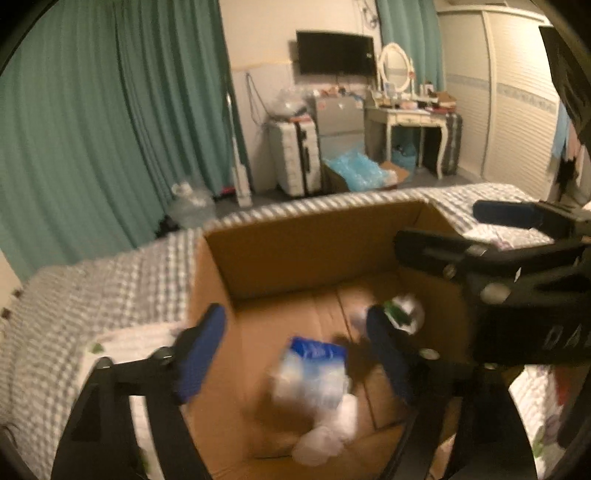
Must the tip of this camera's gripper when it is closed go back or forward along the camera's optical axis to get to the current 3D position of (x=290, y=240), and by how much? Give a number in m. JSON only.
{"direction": "forward", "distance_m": 0.076}

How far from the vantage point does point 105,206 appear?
3.292 ft

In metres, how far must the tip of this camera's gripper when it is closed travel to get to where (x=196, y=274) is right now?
0.08

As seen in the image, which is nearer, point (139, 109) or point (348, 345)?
point (348, 345)

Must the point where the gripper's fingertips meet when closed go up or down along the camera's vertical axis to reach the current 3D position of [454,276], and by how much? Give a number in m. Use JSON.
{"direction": "up", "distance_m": 0.024}

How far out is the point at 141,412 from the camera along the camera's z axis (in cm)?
16.3

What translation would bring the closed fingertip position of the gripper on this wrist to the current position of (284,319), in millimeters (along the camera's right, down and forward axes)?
(-9, 43, 109)

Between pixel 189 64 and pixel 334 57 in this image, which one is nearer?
pixel 189 64

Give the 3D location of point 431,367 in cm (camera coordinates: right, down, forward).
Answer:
(4.9, 4.2, 6.2)

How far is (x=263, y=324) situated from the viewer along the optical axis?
237 millimetres

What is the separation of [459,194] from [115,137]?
189.1 cm

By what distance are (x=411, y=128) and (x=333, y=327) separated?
94.26 inches

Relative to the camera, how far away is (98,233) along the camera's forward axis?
2.973ft

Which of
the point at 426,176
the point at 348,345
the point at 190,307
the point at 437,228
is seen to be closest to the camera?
the point at 190,307

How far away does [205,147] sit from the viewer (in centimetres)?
173.0

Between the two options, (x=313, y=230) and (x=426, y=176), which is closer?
(x=313, y=230)

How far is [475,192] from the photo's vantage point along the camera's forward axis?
1.335 ft

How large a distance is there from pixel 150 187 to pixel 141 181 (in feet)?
0.52

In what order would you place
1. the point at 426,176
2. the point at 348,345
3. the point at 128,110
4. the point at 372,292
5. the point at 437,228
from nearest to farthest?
the point at 437,228, the point at 348,345, the point at 372,292, the point at 128,110, the point at 426,176

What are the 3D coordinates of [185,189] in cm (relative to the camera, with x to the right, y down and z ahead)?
(-66.6, -36.2, 127.5)

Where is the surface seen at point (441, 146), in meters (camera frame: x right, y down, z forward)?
(1.451, -0.992, 1.722)

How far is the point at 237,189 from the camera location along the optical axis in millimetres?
1864

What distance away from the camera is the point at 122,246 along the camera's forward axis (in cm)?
113.3

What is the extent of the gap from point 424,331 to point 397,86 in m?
2.35

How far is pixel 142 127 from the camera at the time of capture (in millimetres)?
1394

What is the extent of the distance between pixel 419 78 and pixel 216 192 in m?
2.38

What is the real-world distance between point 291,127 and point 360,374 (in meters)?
1.54
